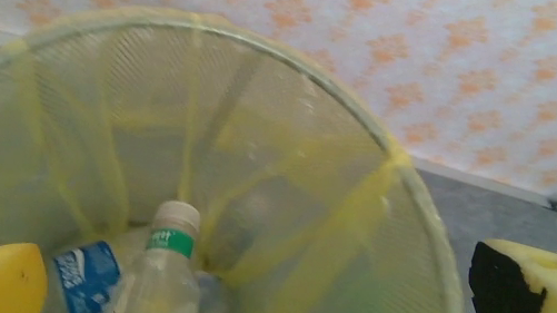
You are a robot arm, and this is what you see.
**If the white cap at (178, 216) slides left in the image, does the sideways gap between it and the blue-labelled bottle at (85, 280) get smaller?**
Yes.

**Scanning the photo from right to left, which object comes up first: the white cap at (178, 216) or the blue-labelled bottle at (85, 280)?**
The white cap.

